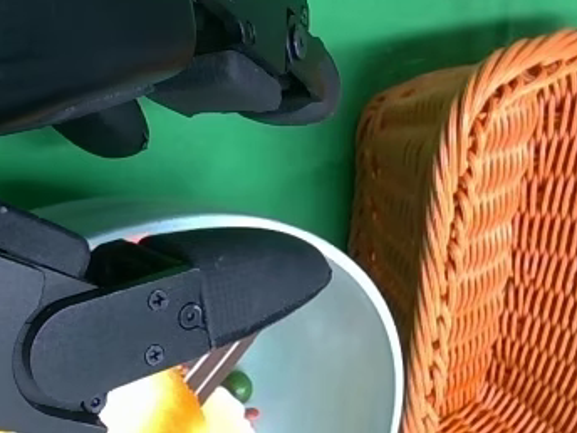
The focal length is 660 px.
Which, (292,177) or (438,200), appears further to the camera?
(292,177)

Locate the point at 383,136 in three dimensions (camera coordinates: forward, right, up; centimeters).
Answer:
(28.8, 3.9, 3.4)

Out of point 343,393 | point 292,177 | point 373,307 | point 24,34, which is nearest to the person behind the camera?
point 24,34

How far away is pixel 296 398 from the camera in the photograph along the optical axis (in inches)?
10.52

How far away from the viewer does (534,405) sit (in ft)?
1.390

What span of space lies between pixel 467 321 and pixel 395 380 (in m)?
0.176

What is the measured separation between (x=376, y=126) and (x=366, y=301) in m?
0.102

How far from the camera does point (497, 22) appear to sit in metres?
0.340

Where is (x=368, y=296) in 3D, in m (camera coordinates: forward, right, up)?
(0.218, 0.026, -0.026)

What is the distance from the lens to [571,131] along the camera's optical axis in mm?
369

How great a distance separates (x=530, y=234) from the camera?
39.7 centimetres

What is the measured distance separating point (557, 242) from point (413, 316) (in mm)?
173

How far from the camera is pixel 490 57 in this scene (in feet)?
0.740

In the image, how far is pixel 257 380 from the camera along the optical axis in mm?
271

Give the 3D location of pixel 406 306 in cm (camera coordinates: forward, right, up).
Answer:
(26.6, 4.6, -3.6)

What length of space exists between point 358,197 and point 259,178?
0.174 feet

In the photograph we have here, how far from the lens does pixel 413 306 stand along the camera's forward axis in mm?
255

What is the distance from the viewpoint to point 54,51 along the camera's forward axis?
76mm

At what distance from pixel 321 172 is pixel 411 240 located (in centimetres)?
6.5

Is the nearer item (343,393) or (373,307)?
(373,307)

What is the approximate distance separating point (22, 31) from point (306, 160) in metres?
0.230

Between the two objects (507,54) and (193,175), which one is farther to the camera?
(193,175)

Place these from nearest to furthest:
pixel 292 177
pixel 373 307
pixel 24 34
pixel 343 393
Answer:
pixel 24 34
pixel 373 307
pixel 343 393
pixel 292 177
